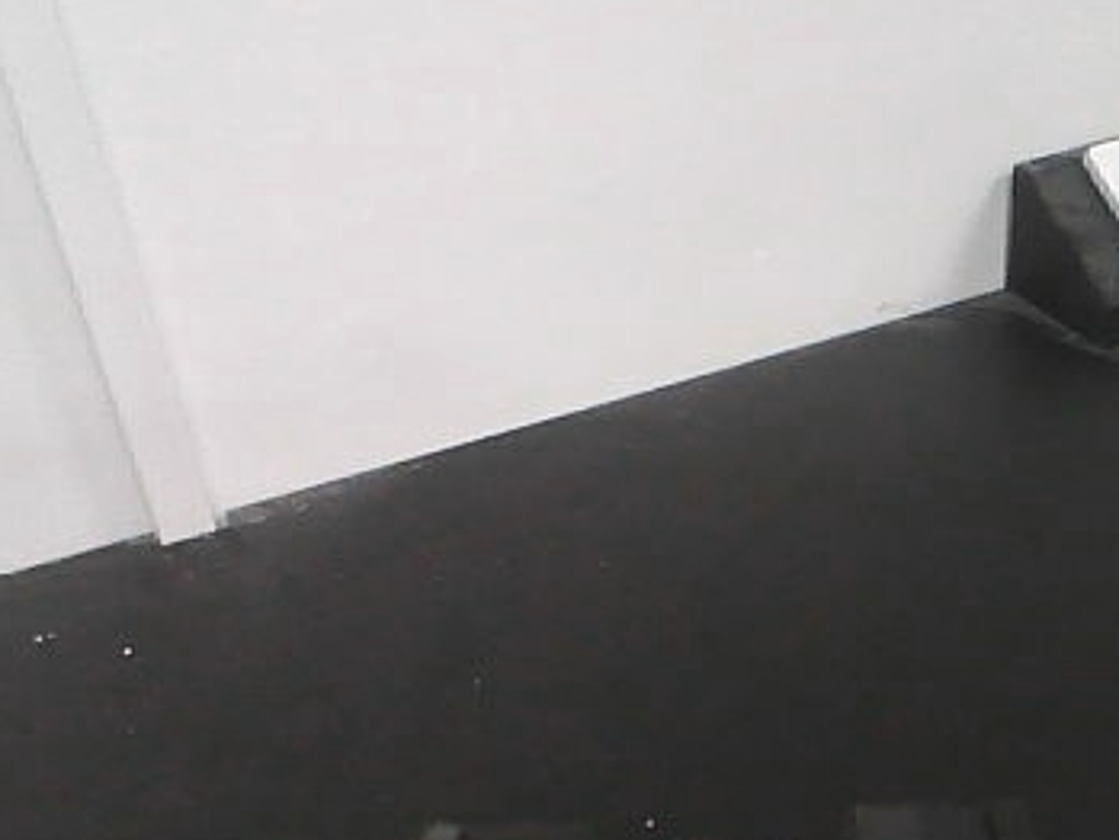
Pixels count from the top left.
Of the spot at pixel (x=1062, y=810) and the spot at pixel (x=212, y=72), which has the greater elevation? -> The spot at pixel (x=212, y=72)
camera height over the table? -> 15 inches
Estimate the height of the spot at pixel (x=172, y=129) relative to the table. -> 7 inches
